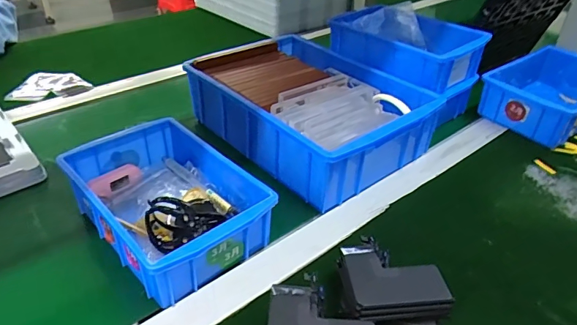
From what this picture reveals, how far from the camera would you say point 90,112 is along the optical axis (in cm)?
64.5

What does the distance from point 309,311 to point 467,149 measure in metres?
0.362

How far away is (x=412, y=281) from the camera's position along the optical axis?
0.358 metres

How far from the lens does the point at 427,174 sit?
533 millimetres

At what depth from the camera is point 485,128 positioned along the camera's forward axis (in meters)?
0.634

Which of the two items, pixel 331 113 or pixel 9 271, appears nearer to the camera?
pixel 9 271

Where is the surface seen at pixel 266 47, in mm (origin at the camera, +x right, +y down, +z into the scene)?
(-33, -171, 656)

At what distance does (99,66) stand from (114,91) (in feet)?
0.707

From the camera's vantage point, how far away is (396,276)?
363 mm

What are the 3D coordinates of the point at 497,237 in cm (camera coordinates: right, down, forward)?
(21.3, 7.6, 44.8)

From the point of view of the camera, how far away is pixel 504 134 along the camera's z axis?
0.615 metres

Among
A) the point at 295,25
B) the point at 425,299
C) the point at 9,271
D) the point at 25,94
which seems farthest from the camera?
the point at 295,25

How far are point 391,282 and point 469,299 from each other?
8.9 centimetres

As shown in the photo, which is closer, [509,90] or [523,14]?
[509,90]

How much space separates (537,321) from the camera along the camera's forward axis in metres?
0.372

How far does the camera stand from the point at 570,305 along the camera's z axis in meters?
0.380

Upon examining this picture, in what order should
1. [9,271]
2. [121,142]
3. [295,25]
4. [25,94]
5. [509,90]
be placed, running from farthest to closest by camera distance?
[295,25]
[25,94]
[509,90]
[121,142]
[9,271]

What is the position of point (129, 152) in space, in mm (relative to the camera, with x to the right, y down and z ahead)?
(-178, -11, 491)

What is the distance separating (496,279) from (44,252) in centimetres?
43.8

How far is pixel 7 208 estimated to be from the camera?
466 millimetres

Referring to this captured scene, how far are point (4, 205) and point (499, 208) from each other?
1.772 feet

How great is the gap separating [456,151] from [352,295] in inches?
12.21

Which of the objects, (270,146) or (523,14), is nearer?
(270,146)
